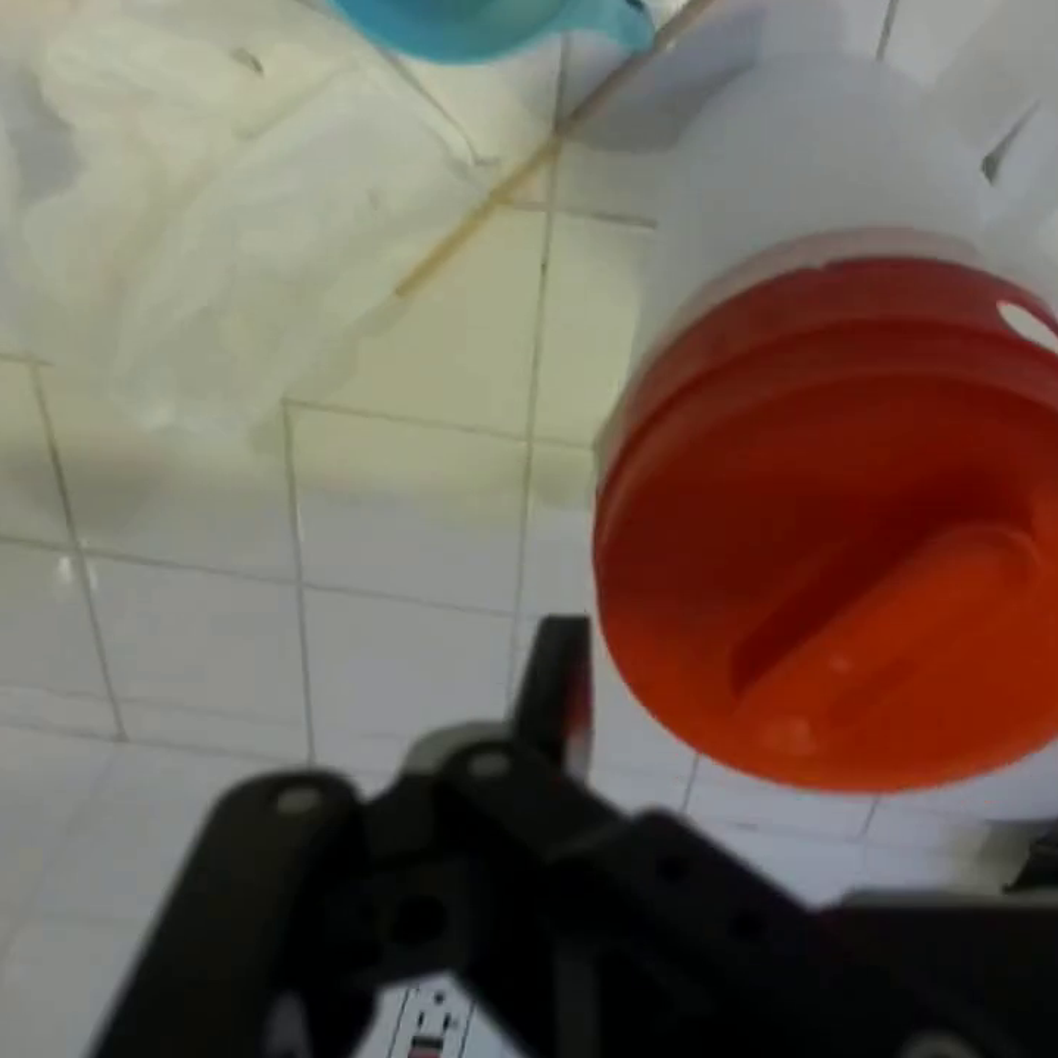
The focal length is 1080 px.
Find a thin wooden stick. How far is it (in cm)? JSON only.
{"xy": [465, 233], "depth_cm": 44.1}
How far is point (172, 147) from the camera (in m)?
0.410
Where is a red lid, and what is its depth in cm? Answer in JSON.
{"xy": [877, 527], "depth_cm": 21.2}
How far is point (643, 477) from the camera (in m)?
0.214
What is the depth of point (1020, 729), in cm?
23.8
